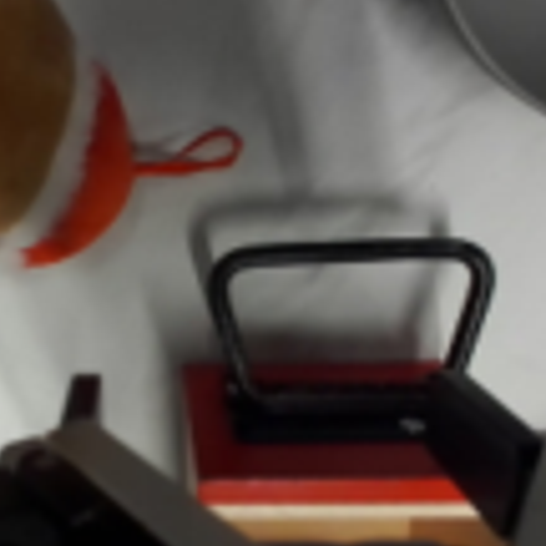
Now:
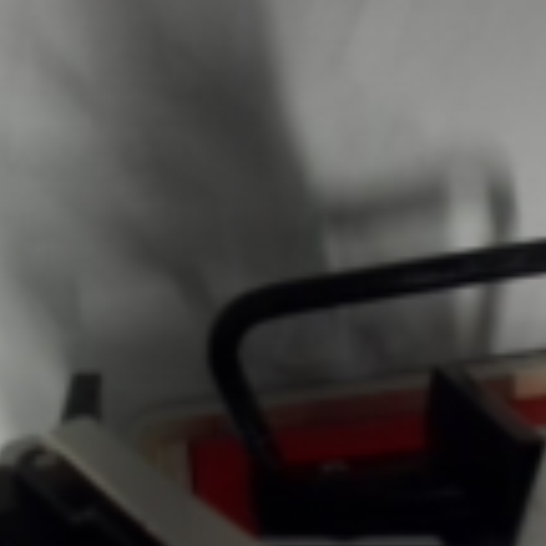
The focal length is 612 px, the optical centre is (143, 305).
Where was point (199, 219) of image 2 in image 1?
[183, 470]
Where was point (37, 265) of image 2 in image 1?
hidden
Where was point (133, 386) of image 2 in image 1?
out of view
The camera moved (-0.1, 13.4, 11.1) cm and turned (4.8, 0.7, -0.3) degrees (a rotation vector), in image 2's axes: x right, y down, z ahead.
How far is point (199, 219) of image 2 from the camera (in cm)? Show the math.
Match in image 1: (183, 470)
Lens distortion: small
Corrected for the turn = (183, 470) rotated by (-4.8, -0.7, 0.3) degrees = (175, 526)
Disparity in y = 526 − 219 = 307 px
Pixels from centre = 526 − 305 = 221 px
Depth = (focal length × move down − pixels from centre × move ahead) / disparity = (612 × 13.4 − 221 × 11.1) / 307 = (8200.8 − 2453.1) / 307 = 5747.7 / 307 = 18.7 cm
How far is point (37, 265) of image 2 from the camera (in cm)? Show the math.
Match in image 1: hidden, so can't triangulate
Estimated depth ≈ 19.0 cm
